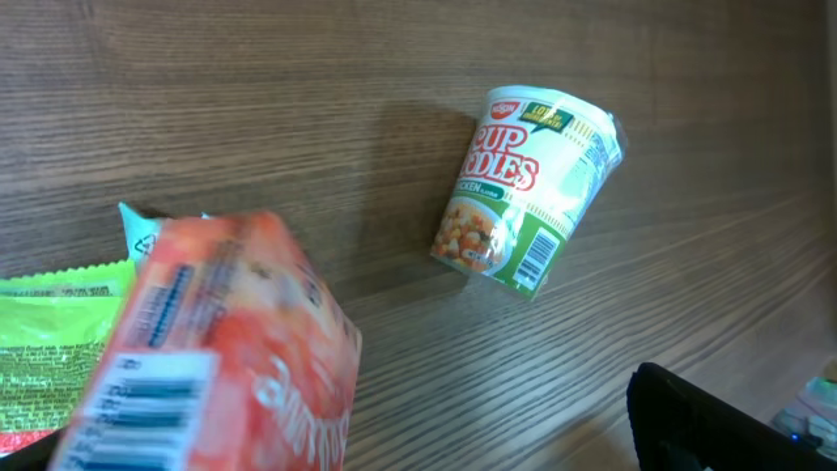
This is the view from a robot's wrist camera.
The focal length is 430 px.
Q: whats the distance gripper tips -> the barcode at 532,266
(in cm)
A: 15.3
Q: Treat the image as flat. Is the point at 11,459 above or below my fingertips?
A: below
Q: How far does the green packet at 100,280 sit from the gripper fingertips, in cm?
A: 14.2
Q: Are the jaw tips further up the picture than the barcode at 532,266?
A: no
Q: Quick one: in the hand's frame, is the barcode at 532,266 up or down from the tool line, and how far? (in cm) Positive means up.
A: -4.5
